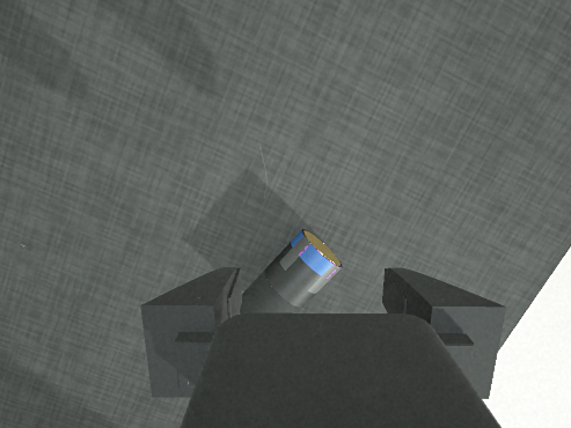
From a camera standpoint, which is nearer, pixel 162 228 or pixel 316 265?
pixel 316 265

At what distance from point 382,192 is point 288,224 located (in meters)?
0.063

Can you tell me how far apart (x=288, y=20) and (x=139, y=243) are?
162 mm

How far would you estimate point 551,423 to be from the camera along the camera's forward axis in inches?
40.96

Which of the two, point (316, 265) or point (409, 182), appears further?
point (409, 182)

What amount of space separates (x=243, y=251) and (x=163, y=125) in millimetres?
92

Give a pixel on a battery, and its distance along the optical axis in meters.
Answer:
[292, 277], 0.193 meters

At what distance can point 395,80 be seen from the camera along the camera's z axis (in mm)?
198

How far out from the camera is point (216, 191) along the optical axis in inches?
8.39

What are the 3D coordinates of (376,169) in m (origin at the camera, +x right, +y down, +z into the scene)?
(0.057, -0.028, 0.211)

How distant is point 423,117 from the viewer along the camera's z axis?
8.01 inches

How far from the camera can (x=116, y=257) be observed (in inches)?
8.78

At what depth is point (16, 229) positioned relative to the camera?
0.218m

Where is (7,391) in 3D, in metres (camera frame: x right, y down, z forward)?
(-0.200, 0.128, 0.247)

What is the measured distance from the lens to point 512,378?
99.9 centimetres

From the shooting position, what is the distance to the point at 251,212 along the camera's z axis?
0.217 metres

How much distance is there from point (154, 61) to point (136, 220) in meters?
0.096
